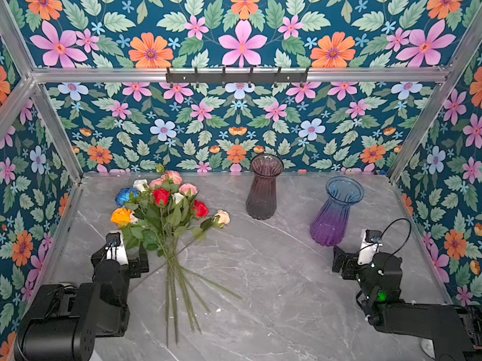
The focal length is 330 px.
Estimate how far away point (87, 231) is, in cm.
107.8
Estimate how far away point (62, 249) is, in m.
1.05
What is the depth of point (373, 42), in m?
0.89
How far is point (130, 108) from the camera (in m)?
1.05
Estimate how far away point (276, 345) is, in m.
0.85
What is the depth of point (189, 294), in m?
0.93
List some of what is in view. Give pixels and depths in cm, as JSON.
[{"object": "red artificial rose", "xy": [159, 195], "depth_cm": 104.4}, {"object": "blue artificial flower", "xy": [122, 197], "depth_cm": 103.7}, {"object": "purple blue ribbed glass vase", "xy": [329, 227], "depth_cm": 96.7}, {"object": "black hook rail", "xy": [279, 77], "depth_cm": 91.9}, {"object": "orange yellow artificial rose", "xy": [121, 216], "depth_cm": 104.9}]
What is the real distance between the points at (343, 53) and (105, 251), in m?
0.86
